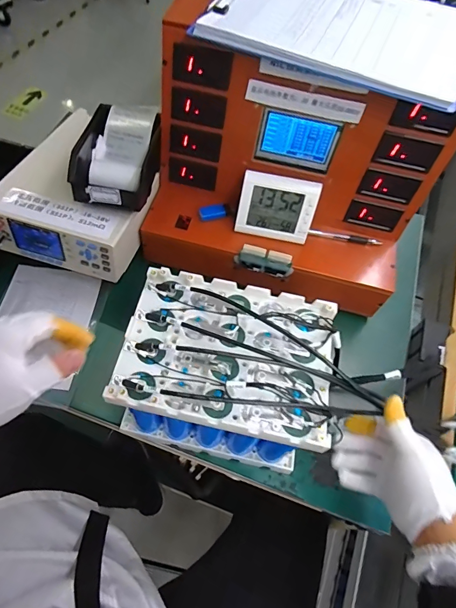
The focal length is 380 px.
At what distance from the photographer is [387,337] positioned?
0.723 meters

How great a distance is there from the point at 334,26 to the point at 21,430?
2.593ft

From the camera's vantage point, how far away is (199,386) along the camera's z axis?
1.322 ft

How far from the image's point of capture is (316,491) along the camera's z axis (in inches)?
19.59

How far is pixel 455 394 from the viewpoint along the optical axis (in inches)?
22.12

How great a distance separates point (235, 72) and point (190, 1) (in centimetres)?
11.5

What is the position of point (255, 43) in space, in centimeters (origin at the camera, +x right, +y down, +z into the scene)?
(3.1, -30.7, 47.3)

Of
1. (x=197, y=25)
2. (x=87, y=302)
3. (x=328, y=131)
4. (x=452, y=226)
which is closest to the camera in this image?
(x=197, y=25)

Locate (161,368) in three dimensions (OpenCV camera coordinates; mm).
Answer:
(-75, 73, 412)

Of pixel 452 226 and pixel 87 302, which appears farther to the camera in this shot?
pixel 452 226

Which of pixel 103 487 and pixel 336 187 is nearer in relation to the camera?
pixel 336 187

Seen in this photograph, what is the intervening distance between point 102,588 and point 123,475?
0.445 meters

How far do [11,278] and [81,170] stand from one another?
0.240 meters

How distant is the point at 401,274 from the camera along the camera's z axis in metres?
0.734

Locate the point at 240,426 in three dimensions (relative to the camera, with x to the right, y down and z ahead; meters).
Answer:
(0.012, 0.126, 0.381)

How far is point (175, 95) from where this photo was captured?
547 millimetres

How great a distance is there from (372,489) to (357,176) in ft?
1.381

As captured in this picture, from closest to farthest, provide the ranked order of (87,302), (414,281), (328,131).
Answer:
1. (328,131)
2. (87,302)
3. (414,281)

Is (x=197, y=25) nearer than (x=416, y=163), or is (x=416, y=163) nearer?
(x=197, y=25)

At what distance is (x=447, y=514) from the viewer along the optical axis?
345 millimetres

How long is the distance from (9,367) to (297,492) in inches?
15.27

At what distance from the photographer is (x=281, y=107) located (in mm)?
533

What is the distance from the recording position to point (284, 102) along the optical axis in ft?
1.732
